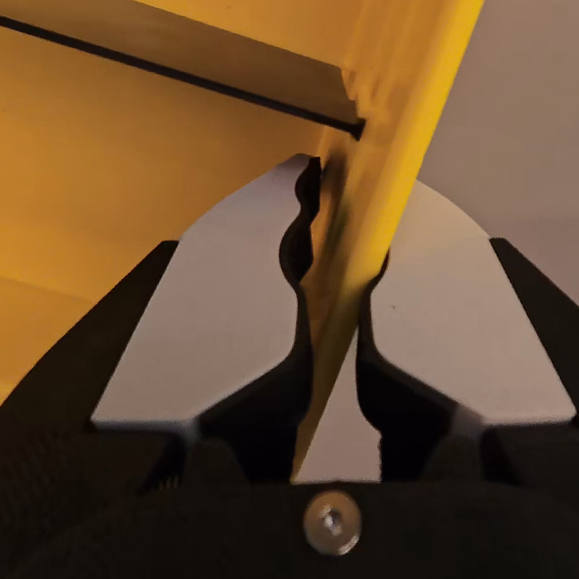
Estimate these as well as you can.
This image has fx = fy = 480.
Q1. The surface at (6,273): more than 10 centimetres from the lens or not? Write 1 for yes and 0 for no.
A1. 1

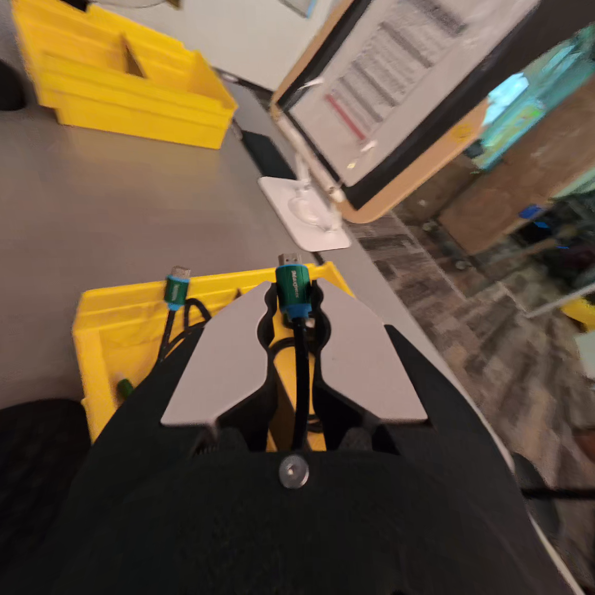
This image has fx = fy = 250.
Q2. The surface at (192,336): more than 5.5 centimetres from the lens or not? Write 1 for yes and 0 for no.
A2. 1

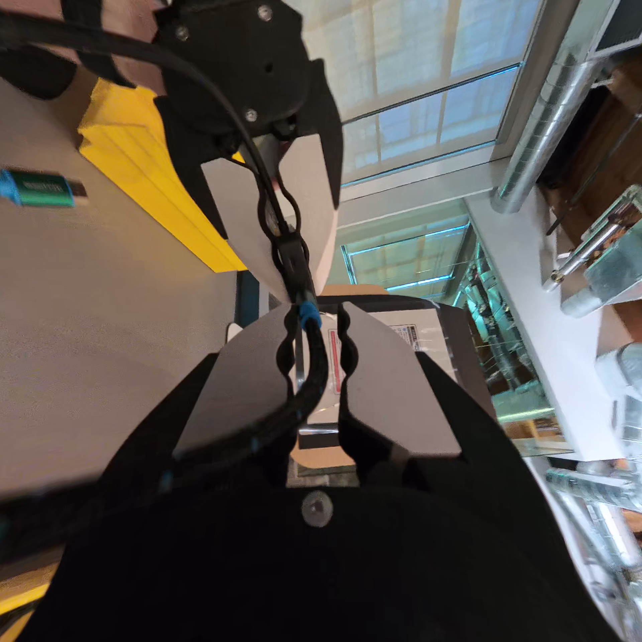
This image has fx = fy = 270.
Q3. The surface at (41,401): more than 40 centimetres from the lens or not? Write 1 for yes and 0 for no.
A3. 0

